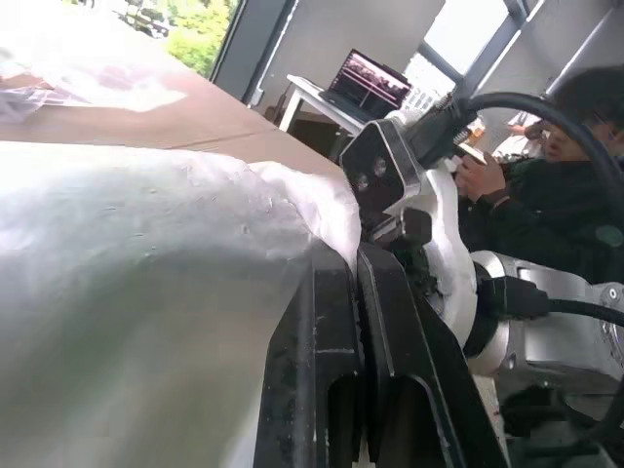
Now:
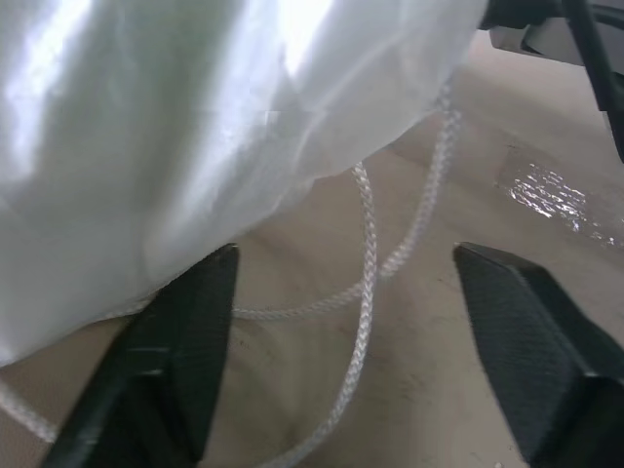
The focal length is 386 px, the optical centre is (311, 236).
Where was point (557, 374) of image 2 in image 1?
on the gripper
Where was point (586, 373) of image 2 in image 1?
on the gripper
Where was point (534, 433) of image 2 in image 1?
on the gripper
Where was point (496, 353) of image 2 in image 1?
on the gripper
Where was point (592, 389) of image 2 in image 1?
on the gripper
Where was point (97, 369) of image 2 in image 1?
on the gripper
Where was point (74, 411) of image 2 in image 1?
on the gripper
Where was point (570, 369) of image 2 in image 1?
on the gripper
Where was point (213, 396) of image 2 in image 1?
on the gripper
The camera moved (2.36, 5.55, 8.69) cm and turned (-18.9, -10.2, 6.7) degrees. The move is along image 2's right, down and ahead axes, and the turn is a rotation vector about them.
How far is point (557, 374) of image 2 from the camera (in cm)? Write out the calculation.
Match in image 1: it moves with the camera, so can't triangulate
Estimated depth ≈ 6.2 cm
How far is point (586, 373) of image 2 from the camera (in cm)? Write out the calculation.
Match in image 1: it moves with the camera, so can't triangulate
Estimated depth ≈ 5.8 cm
